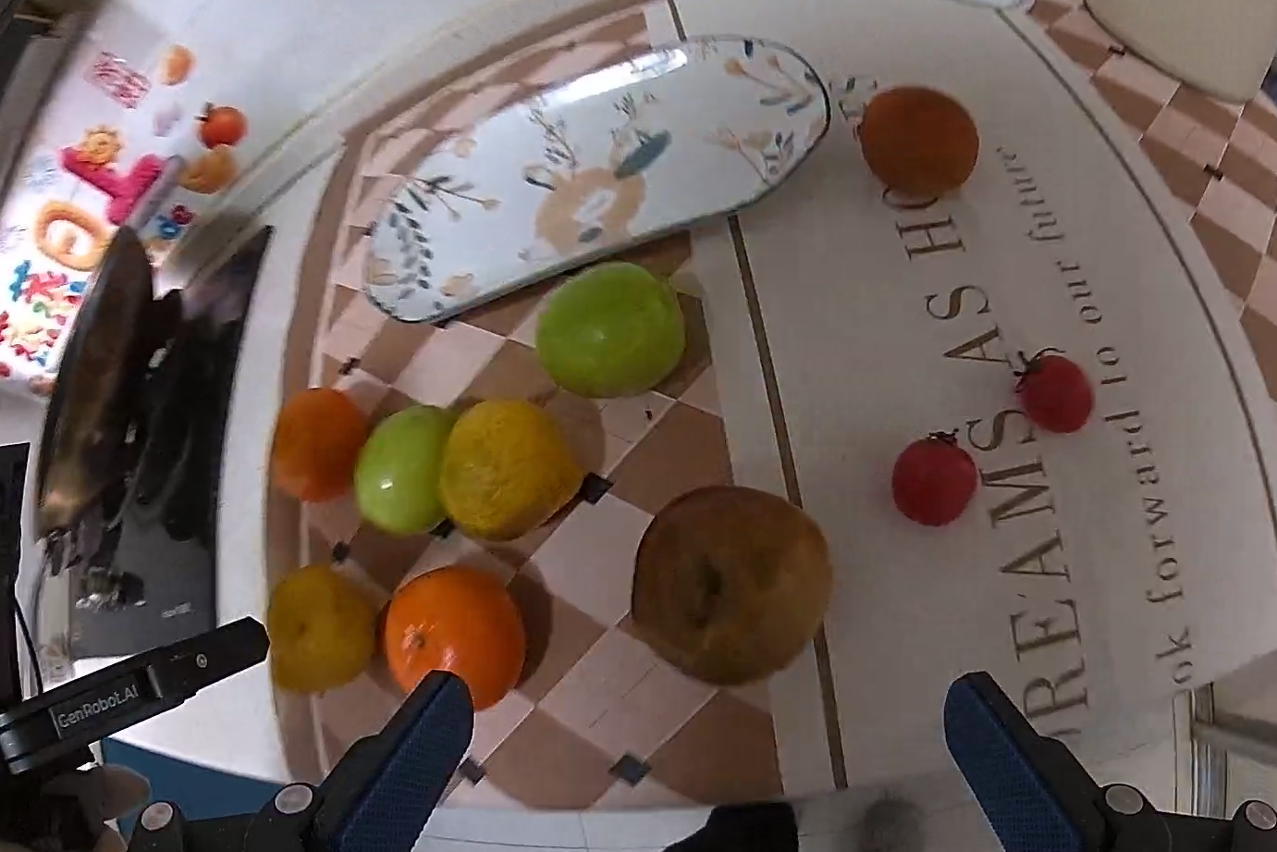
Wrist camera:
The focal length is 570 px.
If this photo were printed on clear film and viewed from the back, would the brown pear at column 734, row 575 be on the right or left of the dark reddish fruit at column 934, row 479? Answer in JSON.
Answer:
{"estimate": "right"}
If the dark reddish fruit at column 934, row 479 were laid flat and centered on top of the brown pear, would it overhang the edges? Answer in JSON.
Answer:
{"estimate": "no"}
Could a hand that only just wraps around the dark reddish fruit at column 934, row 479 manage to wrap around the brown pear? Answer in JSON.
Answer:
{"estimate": "no"}
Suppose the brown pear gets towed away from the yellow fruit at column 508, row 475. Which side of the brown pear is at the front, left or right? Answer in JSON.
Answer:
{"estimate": "right"}
